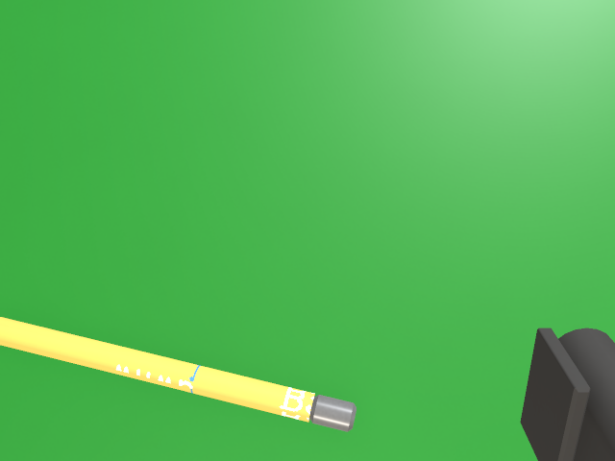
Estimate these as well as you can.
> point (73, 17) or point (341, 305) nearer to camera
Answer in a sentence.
Between point (73, 17) and point (341, 305), the one closer to the camera is point (341, 305).
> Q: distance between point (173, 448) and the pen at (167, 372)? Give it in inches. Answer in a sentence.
The distance from point (173, 448) to the pen at (167, 372) is 0.8 inches.
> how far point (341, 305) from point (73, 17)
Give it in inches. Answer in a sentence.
The straight-line distance between point (341, 305) and point (73, 17) is 4.7 inches.
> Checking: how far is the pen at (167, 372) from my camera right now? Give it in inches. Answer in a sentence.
Seen from the camera, the pen at (167, 372) lies at a depth of 6.0 inches.
